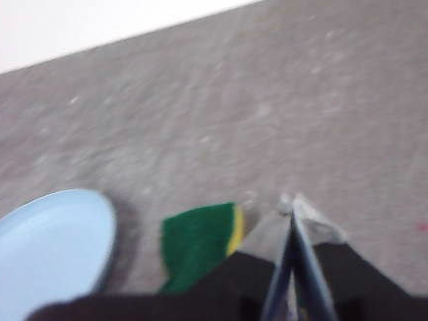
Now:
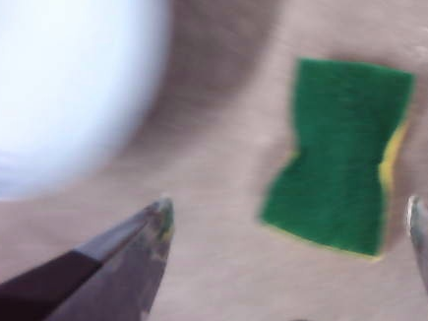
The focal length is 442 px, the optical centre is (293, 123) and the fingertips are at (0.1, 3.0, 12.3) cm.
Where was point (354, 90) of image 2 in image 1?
[198, 221]
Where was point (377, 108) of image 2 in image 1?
[214, 225]
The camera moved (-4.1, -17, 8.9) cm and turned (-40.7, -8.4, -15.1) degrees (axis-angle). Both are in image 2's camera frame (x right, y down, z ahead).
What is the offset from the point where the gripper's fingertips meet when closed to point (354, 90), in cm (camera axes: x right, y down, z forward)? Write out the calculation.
In image 1: (198, 221)
Lens distortion: small
Corrected for the turn = (198, 221) rotated by (40.7, 8.4, 15.1) degrees = (280, -133)
Shift in y = -133 - 90 = -223 px
Pixels from centre = -133 - 123 = -256 px
Depth = (focal length * move down - pixels from centre * move ahead) / shift = (442 * (-17) - (-256) * 8.9) / (-223) = (-7514 - (-2278.4)) / (-223) = -5235.6 / (-223) = 23.5 cm
Right of the camera = (x - centre x) * depth / focal length = (354 - 293) * 23.5 / 442 = 3.2 cm
Down from the camera = (y - centre y) * depth / focal length = (90 - 123) * 23.5 / 442 = -1.8 cm
From the fingertips = (right, down, depth) - fingertips = (3.2, -1.8, 23.5) - (0.1, 3.0, 12.3) = (3.1, -4.8, 11.2) cm
Between the fingers? no
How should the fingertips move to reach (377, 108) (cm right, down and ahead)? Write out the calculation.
In image 1: (214, 225)
Lens distortion: small
Corrected for the turn = (214, 225) rotated by (40.7, 8.4, 15.1) degrees = (296, -123)
Shift in y = -123 - 108 = -231 px
Pixels from centre = -123 - 123 = -246 px
Depth = (focal length * move down - pixels from centre * move ahead) / shift = (442 * (-17) - (-246) * 8.9) / (-231) = (-7514 - (-2189.4)) / (-231) = -5324.6 / (-231) = 23.1 cm
Right of the camera = (x - centre x) * depth / focal length = (377 - 293) * 23.1 / 442 = 4.4 cm
Down from the camera = (y - centre y) * depth / focal length = (108 - 123) * 23.1 / 442 = -0.8 cm
From the fingertips = (right, down, depth) - fingertips = (4.4, -0.8, 23.1) - (0.1, 3.0, 12.3) = (4.3, -3.8, 10.8) cm
Between the fingers? no
